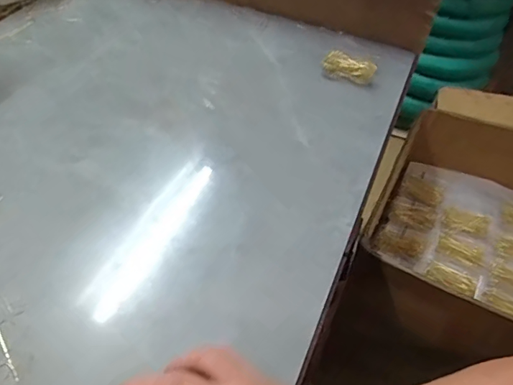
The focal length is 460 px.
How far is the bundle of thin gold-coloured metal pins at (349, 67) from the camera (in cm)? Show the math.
Opposite edges: (323, 59), (373, 76)
Actual size ≈ 7.6 cm
Size in the image = √((373 − 323)² + (76 − 59)²) = 53 px
Depth = focal length × actual size / size in the image = 460 × 7.6 / 53 = 66.0 cm
